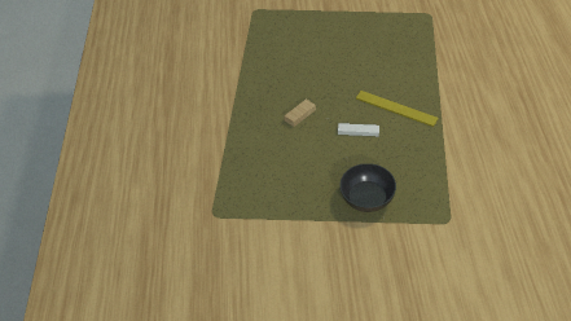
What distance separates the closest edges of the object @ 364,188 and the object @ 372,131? Approx. 0.09 m
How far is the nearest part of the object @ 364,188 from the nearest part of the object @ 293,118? Approx. 0.15 m
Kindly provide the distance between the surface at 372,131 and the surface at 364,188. Approx. 0.12 m
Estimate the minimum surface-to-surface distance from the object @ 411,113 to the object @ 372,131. Approx. 0.05 m
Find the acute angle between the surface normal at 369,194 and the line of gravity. Approx. 0°
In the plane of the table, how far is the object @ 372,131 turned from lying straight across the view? Approx. 7°
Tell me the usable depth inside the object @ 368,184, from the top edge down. Approx. 0.03 m
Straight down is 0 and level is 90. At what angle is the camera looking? Approx. 41°
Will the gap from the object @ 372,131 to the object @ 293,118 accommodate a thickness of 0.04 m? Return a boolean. True
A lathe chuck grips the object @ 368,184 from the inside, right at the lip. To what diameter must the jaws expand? Approx. 0.08 m
